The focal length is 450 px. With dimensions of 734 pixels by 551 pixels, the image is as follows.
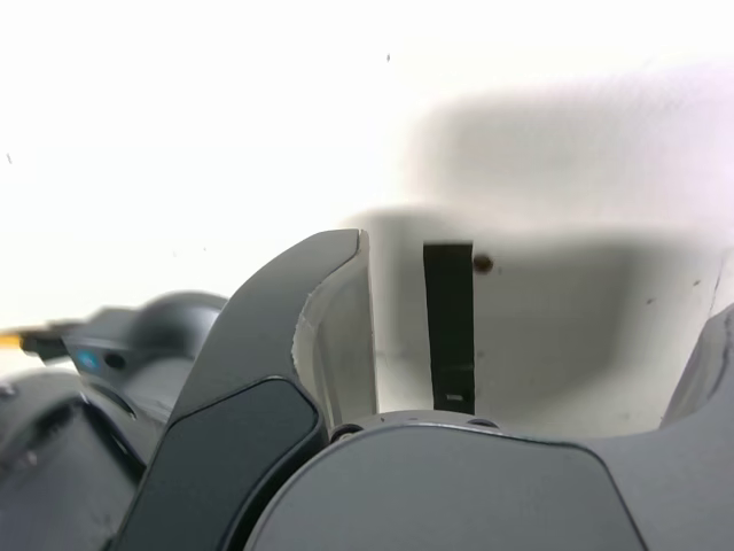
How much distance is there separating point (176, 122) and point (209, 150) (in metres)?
0.017

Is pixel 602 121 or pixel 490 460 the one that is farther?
pixel 602 121

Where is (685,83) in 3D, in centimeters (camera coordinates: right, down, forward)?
(10.4, -6.2, 14.3)

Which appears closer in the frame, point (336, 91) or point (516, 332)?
point (336, 91)

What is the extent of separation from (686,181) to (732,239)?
0.096ft

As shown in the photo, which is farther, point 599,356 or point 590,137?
point 599,356

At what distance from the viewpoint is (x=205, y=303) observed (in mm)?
213

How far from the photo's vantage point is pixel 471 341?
203 millimetres

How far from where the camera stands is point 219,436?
6.6 centimetres

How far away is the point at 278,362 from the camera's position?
3.01 inches

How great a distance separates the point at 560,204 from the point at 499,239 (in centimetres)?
2.6

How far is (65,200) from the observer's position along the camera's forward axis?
8.29 inches

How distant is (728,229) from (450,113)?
0.109 meters

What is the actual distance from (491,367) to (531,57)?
12.9cm

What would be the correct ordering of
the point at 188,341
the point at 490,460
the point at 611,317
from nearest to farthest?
the point at 490,460 < the point at 611,317 < the point at 188,341

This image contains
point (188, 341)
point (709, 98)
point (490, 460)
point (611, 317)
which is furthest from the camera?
point (188, 341)

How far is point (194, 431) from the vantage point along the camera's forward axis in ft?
0.221

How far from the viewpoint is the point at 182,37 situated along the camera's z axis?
167mm

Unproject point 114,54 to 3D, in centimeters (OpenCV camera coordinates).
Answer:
(-9.8, -8.7, 17.5)

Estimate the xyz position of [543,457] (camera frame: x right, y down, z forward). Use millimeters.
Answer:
(22, 22, 55)

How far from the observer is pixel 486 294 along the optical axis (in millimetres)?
191

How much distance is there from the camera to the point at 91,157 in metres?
0.198

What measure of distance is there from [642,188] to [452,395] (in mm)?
122
